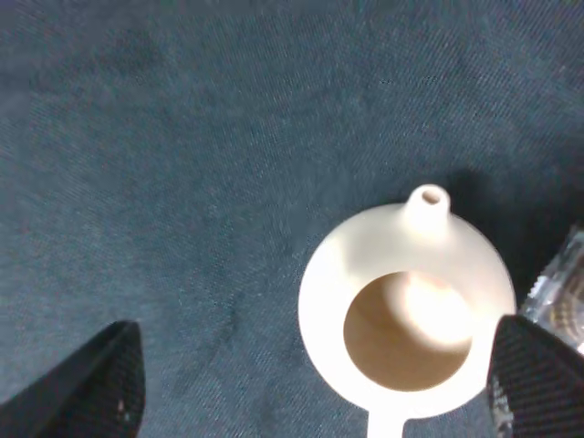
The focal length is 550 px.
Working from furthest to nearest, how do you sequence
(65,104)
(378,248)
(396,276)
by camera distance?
1. (65,104)
2. (396,276)
3. (378,248)

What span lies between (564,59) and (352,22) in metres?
0.09

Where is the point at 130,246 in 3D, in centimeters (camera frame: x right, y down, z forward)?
(-8.3, 1.2, 27.8)

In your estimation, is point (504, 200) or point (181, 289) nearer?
point (504, 200)

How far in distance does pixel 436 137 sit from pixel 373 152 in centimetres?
2.9

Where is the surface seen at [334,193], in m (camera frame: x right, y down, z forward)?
(0.018, -0.014, 0.260)

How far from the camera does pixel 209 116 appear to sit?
0.26 m

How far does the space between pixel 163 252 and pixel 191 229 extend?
0.02m

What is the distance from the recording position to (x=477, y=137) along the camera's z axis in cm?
24.8

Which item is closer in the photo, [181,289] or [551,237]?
[551,237]

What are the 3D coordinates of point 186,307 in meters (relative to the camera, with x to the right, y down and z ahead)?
(-0.056, 0.043, 0.281)

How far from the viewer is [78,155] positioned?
0.893 feet

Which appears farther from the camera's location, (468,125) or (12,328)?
(12,328)

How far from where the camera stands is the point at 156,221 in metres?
0.27

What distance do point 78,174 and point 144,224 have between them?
41mm

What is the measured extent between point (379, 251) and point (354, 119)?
0.237 ft

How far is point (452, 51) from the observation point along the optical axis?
24.3cm

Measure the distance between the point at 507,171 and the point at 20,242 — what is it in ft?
0.79

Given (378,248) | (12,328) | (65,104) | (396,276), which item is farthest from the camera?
(12,328)

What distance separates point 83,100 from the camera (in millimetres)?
267

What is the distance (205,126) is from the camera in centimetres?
26.2

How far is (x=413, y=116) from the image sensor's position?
0.25 meters

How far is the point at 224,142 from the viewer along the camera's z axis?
26.2 cm
